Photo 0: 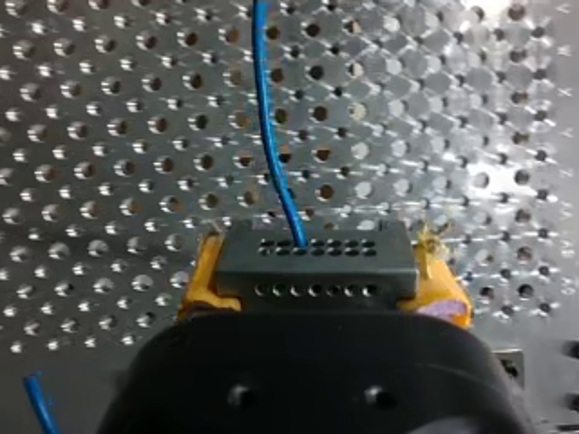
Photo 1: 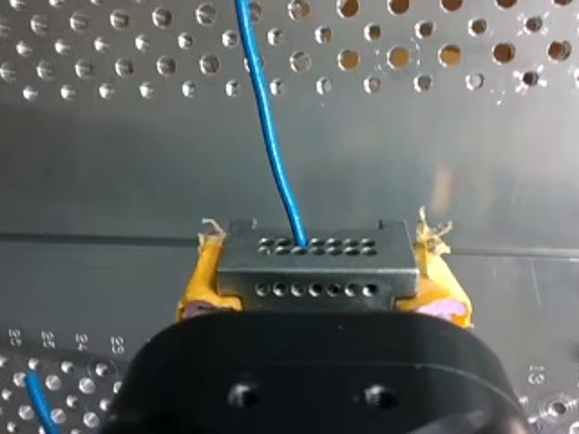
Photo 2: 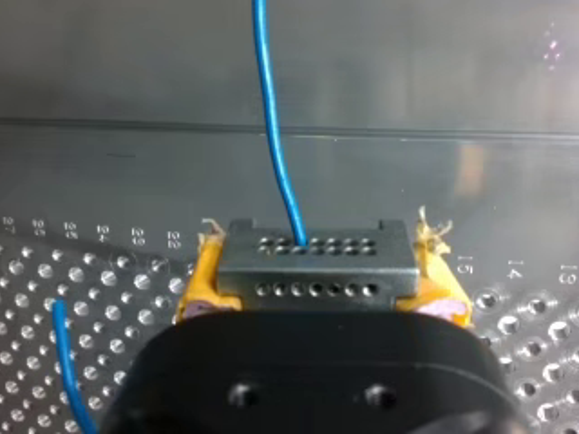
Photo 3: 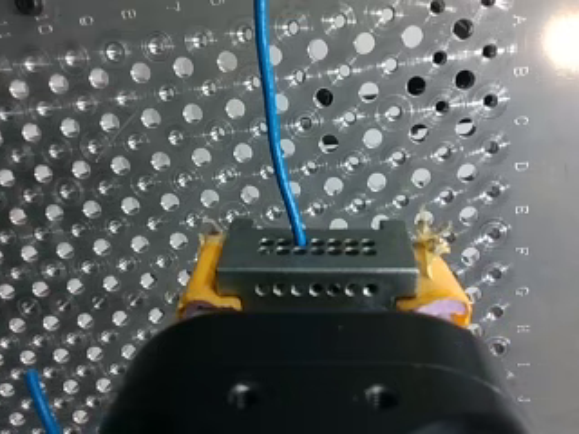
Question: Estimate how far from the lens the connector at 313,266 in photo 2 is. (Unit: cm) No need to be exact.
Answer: 12

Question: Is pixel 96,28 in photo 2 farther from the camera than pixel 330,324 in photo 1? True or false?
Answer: True

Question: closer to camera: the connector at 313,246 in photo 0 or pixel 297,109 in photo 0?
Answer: connector at 313,246 in photo 0

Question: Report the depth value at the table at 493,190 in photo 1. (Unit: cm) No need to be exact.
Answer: 22

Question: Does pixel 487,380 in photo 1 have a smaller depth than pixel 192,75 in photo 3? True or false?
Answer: True

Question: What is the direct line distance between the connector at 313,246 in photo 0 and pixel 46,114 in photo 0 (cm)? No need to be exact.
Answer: 21

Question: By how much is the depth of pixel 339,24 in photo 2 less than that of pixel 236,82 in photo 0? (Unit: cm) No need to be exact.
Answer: 5

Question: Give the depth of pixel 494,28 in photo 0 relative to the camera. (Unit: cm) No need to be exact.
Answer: 26

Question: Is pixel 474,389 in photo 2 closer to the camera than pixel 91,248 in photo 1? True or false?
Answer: True

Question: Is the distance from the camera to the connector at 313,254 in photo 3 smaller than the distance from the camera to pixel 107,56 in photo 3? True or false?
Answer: True

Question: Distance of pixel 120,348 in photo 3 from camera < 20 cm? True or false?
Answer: False

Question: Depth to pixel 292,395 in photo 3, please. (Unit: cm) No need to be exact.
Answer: 7

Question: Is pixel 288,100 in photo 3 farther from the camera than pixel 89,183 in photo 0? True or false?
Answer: False

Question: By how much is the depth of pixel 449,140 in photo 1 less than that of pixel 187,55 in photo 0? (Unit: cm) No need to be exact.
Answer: 5

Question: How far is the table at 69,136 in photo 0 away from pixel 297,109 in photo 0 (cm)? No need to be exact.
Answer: 11

